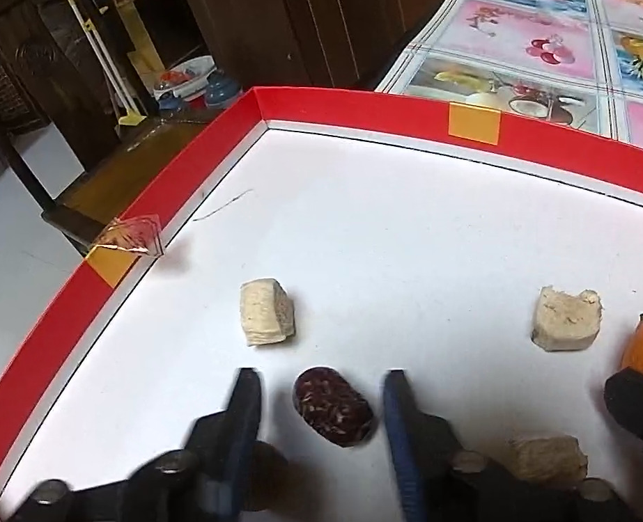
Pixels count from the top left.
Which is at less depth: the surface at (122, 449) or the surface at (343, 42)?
surface at (122, 449)
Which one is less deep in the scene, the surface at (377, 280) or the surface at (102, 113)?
surface at (377, 280)
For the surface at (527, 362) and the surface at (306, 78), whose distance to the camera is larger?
surface at (306, 78)
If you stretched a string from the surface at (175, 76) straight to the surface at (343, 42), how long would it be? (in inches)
30.6
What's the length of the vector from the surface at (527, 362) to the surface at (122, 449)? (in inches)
5.8
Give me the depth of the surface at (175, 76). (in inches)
66.0
